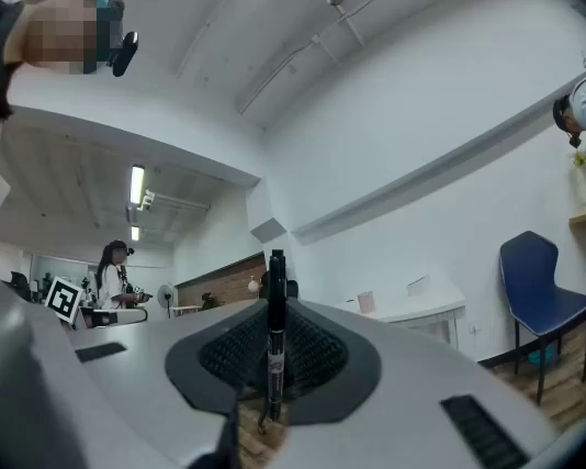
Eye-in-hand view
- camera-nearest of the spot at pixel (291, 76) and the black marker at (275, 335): the black marker at (275, 335)
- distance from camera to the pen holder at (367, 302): 0.83 m
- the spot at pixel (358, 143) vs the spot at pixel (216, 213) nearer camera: the spot at pixel (358, 143)
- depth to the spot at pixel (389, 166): 1.07 m
